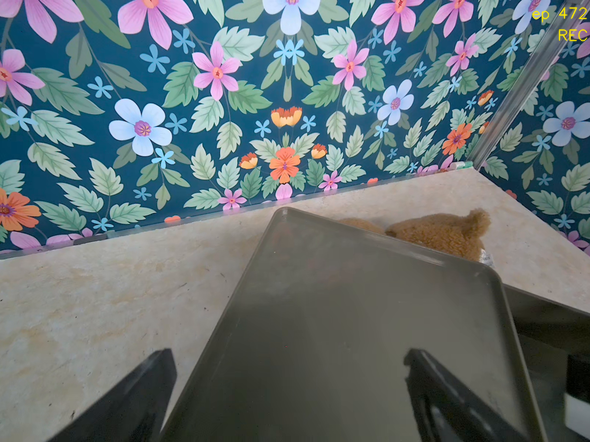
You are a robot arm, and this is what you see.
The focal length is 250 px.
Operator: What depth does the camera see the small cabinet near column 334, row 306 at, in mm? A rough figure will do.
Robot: 171 millimetres.
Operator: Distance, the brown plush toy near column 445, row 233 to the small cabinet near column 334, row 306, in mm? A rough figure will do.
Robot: 266 millimetres.
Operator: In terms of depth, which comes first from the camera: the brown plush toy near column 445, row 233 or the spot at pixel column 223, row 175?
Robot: The brown plush toy near column 445, row 233.
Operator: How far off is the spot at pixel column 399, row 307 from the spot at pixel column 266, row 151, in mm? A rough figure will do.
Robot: 414 millimetres.
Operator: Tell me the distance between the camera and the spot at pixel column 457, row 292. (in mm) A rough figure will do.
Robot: 192 millimetres.
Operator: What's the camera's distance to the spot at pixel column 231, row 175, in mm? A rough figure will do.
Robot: 523 millimetres.
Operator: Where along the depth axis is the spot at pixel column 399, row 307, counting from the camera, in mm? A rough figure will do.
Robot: 177 millimetres.
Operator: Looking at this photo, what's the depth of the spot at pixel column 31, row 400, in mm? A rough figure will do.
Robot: 303 millimetres.
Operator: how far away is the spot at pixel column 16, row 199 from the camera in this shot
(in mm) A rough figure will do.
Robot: 409 millimetres.
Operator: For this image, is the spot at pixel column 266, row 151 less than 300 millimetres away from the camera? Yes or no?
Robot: No.
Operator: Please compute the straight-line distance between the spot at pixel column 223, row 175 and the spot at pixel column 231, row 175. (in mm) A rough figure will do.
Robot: 17 millimetres.
